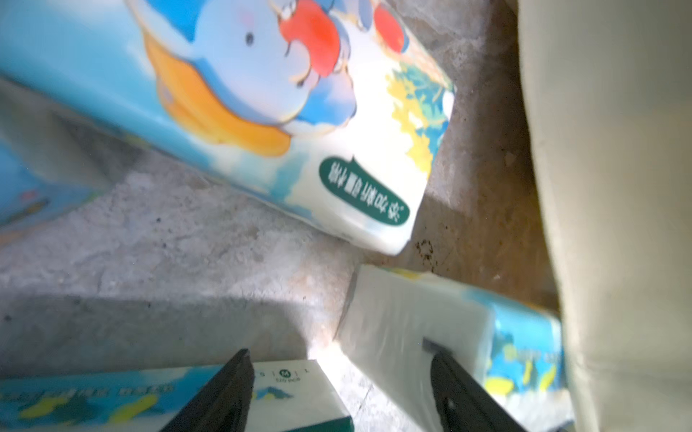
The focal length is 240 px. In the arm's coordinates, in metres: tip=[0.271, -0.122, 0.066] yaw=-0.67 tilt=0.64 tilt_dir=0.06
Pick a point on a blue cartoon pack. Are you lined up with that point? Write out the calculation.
Blue cartoon pack: pixel (299, 96)
Where the gripper would land if lowered vertically: (294, 305)
Error right in the image ≈ -0.017 m (as if seen from straight overhead; perspective puts the point's pixel right of the landing spot)
Error up in the image ≈ 0.090 m
Image right, in the arm's axes = (cos(yaw), sin(yaw)) = (cos(-0.67), sin(-0.67)) = (0.784, -0.621)
Image up, in the arm's axes = (-sin(yaw), cos(yaw)) = (0.621, 0.784)
Move = error right × image right + error up × image up = -0.017 × (0.784, -0.621) + 0.090 × (0.621, 0.784) = (0.043, 0.081) m
Target = tip + move = (0.271, -0.122) + (0.043, 0.081) = (0.314, -0.041) m
Length of the move = √(0.043² + 0.081²) = 0.092 m
Lined up (within 0.02 m)? 0.092 ≥ 0.02, so no
